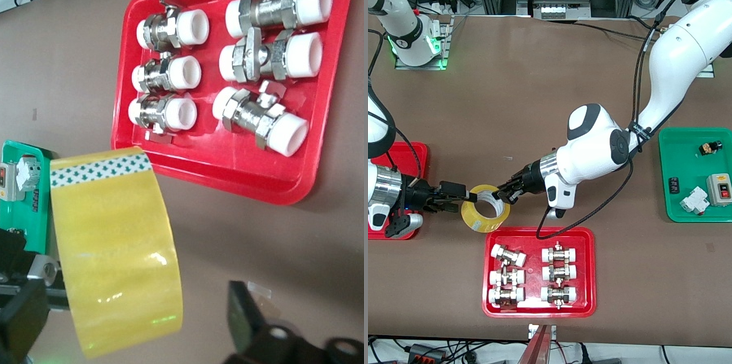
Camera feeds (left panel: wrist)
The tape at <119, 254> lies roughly 0.032m from the fingertips.
